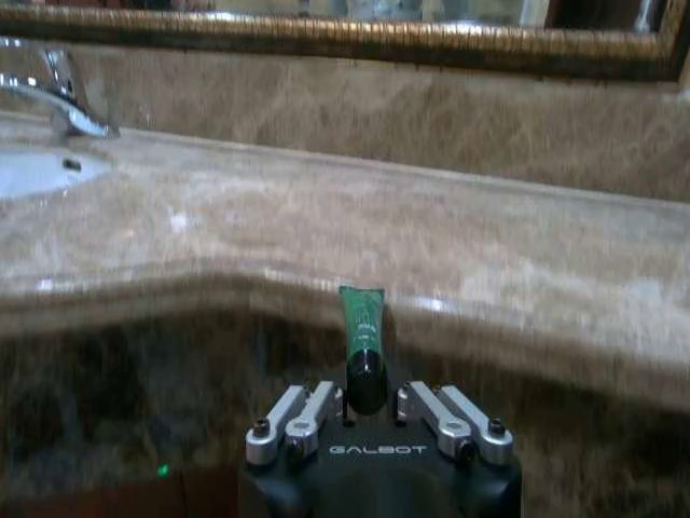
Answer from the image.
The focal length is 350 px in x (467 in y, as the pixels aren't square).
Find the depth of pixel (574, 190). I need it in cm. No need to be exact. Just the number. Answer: 58
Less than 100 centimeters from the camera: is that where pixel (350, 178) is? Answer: yes
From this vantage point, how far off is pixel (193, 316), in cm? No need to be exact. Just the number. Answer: 33
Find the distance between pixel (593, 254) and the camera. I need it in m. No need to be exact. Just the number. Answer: 0.39
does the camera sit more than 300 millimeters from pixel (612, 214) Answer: yes
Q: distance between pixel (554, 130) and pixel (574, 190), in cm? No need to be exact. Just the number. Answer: 8
